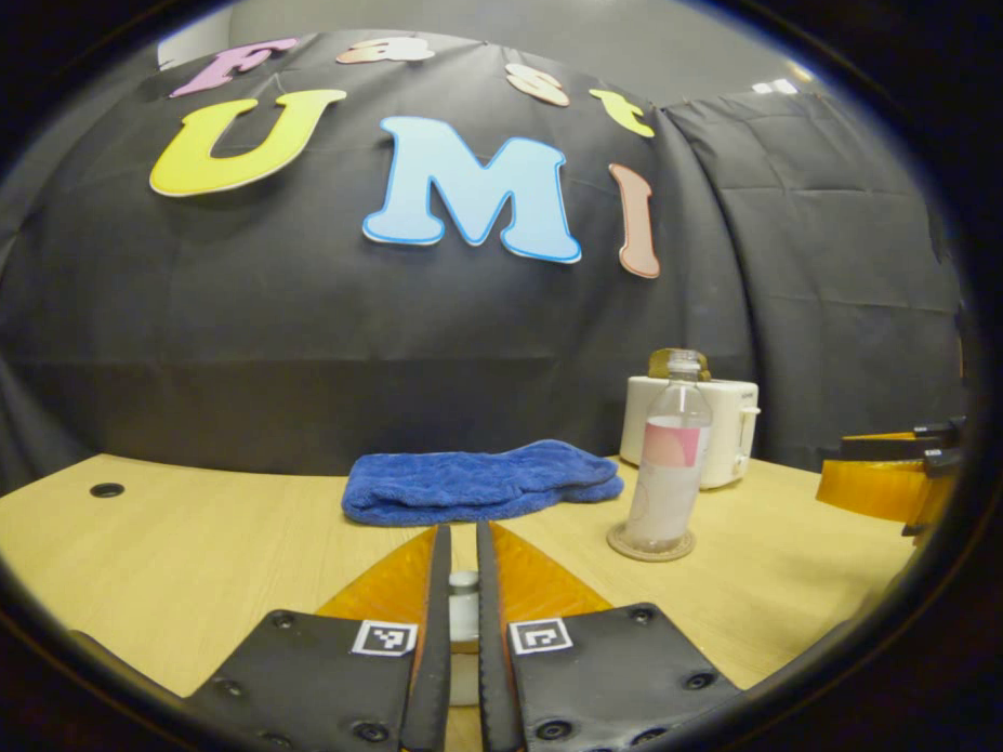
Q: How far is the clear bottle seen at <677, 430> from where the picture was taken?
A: ~23.1 cm
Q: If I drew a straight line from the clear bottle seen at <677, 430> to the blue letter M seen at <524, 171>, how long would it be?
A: ~55.6 cm
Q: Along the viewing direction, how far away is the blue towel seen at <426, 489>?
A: ~35.0 cm
